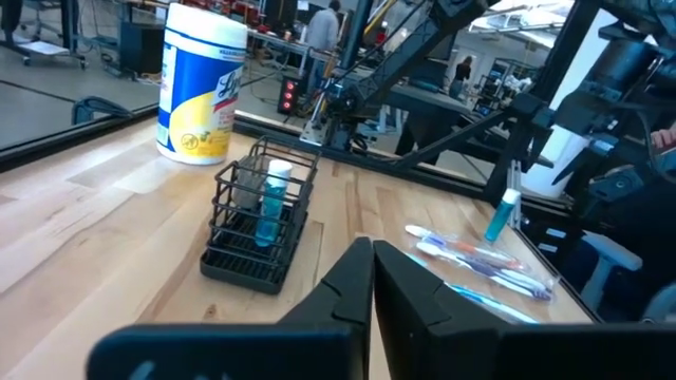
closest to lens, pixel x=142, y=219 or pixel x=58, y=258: pixel x=58, y=258
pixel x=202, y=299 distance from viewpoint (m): 0.300
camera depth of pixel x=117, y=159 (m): 0.475
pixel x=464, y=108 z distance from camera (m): 1.083
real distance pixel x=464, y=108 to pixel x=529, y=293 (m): 0.762
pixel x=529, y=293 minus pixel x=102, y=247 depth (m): 0.132
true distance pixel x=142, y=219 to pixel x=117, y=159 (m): 0.156
